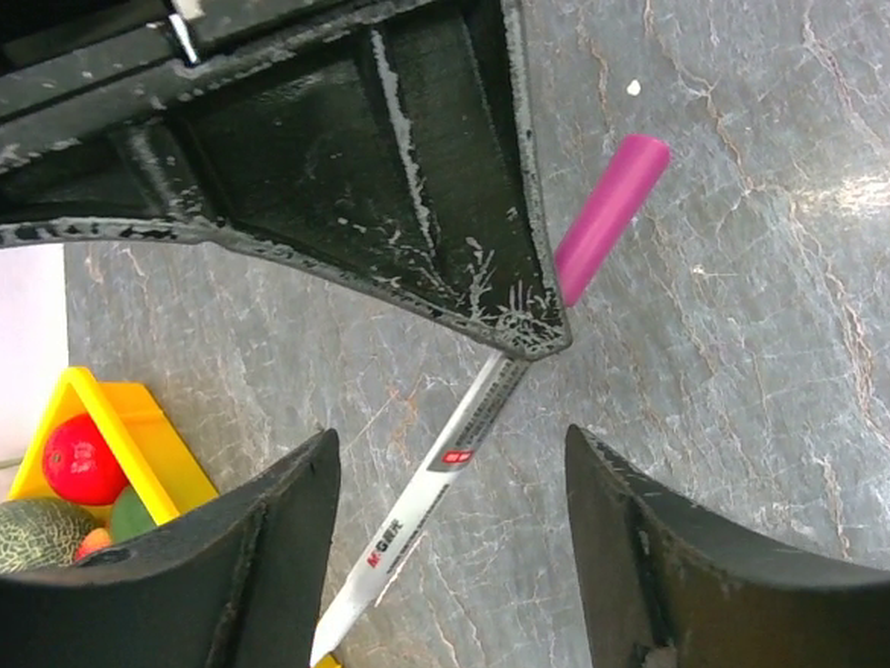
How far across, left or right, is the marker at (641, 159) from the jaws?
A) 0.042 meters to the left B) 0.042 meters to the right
B)
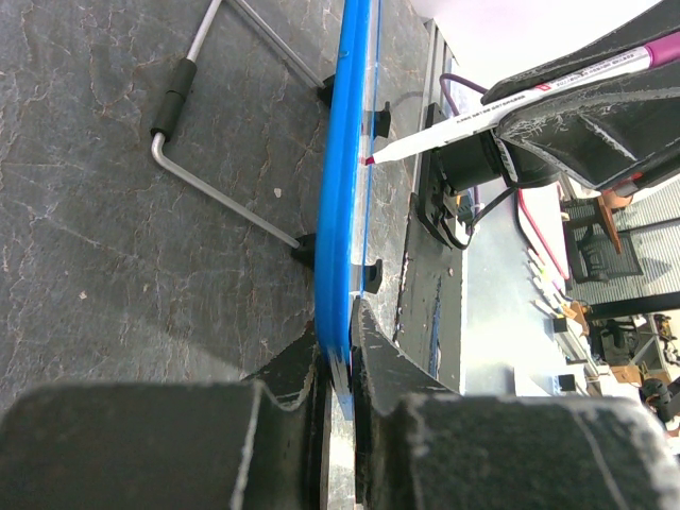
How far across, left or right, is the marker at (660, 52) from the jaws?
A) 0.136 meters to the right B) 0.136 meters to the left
A)
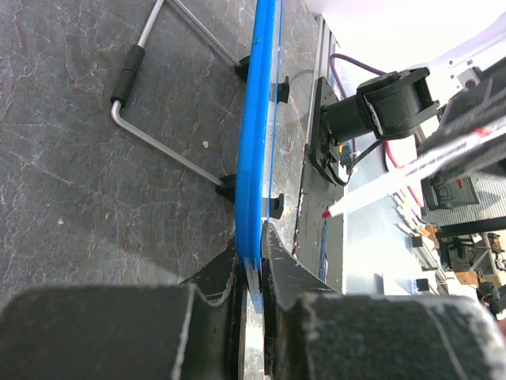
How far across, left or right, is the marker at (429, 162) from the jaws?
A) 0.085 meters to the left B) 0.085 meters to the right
B)
